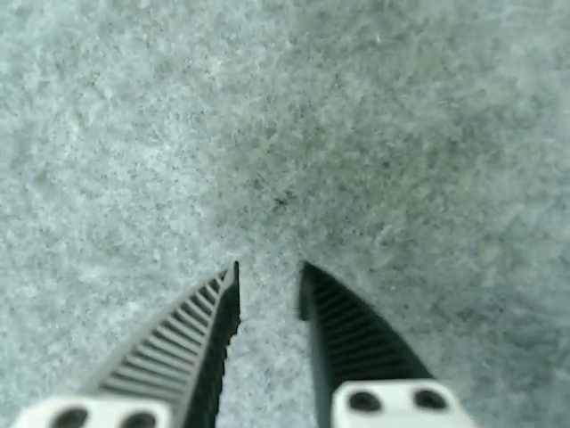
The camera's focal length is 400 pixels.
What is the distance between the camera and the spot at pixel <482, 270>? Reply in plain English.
Roughly 12.5 cm.
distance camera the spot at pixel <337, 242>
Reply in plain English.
It's roughly 12.8 cm from the lens.
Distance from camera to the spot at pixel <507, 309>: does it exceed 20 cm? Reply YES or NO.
NO.
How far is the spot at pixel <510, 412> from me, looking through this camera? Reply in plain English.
Approximately 12.9 cm.
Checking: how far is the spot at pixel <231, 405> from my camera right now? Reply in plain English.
13.8 cm from the camera.
